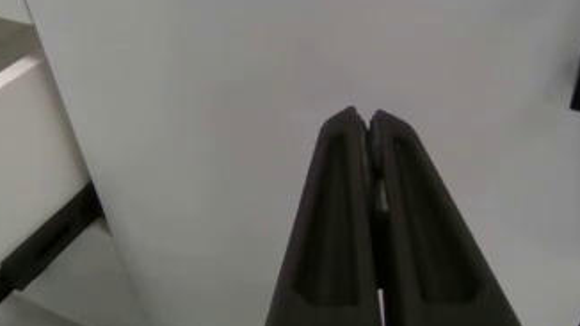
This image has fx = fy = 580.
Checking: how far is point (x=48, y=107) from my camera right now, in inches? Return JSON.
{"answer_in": 18.9}

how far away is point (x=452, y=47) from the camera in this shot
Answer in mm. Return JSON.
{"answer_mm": 278}

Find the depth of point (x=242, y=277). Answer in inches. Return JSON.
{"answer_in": 19.5}

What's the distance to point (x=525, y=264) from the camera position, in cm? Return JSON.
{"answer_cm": 34.8}

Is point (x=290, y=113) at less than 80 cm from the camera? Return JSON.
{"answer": true}

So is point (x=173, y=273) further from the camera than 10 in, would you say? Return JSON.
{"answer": true}

